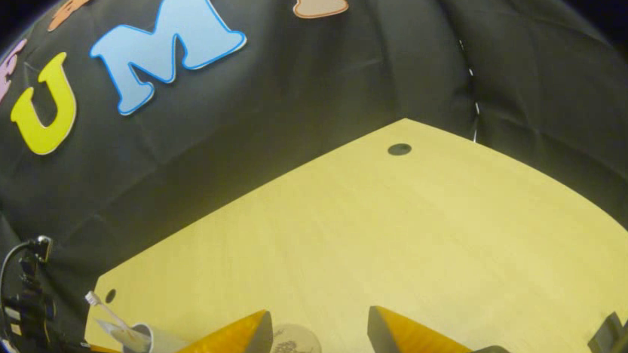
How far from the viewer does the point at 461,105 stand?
2.086ft

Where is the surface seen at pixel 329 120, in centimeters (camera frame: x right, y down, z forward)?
(3.9, -16.4, 62.0)

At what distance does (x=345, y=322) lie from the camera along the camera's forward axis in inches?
8.73

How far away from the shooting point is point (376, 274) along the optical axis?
0.271 meters

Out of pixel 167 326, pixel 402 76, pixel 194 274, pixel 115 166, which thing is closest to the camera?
pixel 167 326

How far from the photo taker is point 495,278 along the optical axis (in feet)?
0.646

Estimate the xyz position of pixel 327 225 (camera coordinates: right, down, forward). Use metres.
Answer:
(0.023, 0.089, 0.394)

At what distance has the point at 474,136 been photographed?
27.29 inches

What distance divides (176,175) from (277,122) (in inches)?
11.46

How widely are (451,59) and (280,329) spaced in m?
0.801

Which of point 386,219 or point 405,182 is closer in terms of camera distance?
point 386,219

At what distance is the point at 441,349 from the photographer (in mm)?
72

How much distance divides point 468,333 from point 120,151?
0.767 metres

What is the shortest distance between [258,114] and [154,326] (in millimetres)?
558

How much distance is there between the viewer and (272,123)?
1.901ft

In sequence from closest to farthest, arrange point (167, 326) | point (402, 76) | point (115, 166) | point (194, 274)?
point (167, 326) < point (194, 274) < point (115, 166) < point (402, 76)

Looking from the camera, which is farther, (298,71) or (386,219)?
(298,71)

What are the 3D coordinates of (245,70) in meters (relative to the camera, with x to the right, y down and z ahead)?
(-0.146, -0.278, 0.502)

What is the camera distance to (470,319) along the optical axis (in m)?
0.170

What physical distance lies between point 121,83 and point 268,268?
0.584 m

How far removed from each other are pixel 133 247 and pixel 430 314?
81.3 cm

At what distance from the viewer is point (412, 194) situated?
1.255 ft

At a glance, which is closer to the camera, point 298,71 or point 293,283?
point 293,283
